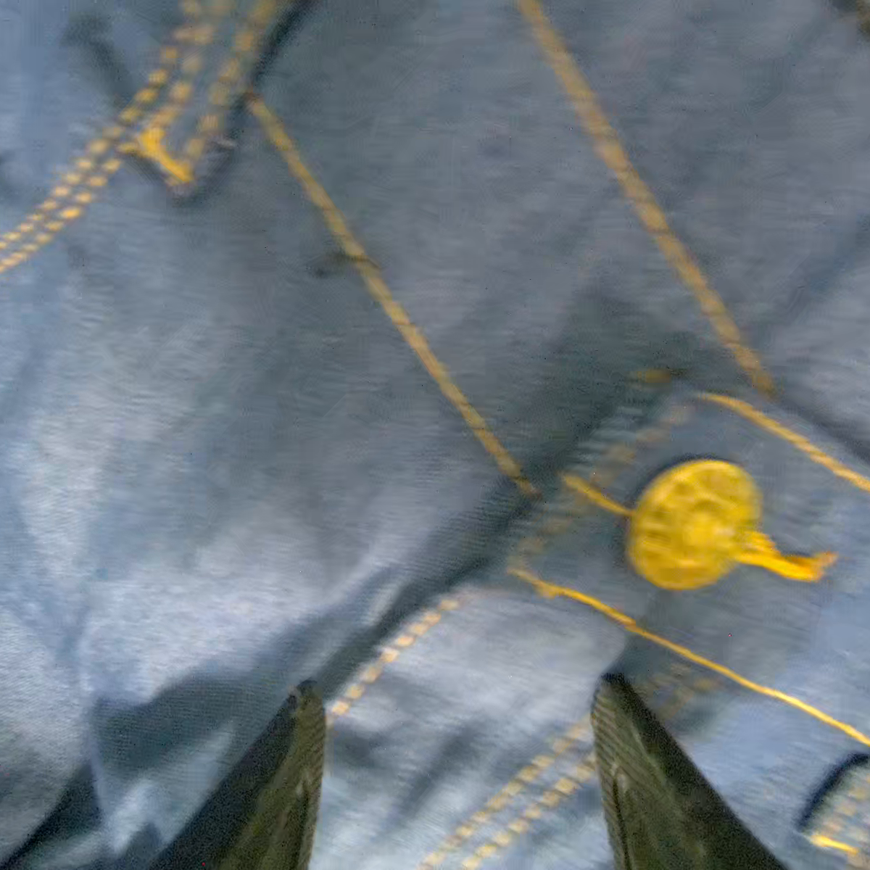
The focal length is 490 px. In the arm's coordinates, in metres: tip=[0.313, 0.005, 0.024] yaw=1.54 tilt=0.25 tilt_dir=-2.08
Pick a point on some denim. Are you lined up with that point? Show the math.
Denim: at (127, 491)
Going straight down, the gripper lands at: (462, 655)
Gap right in the picture ≈ -0.080 m
Gap up in the picture ≈ 0.030 m
Picture right, in the arm's axes = (cos(yaw), sin(yaw)) = (cos(1.54), sin(1.54)) = (0.031, 1.000)
Picture up, in the arm's axes = (-sin(yaw), cos(yaw)) = (-1.000, 0.031)
Move = gap right * picture right + gap up * picture up = -0.080 * (0.031, 1.000) + 0.030 * (-1.000, 0.031) = (-0.032, -0.079) m
New position = tip + move = (0.313, 0.005) + (-0.032, -0.079) = (0.281, -0.074) m
Distance to move = sqrt((-0.032)^2 + (-0.079)^2) = 0.085 m
Lined up (within 0.02 m)? 0.085 >= 0.02, so no
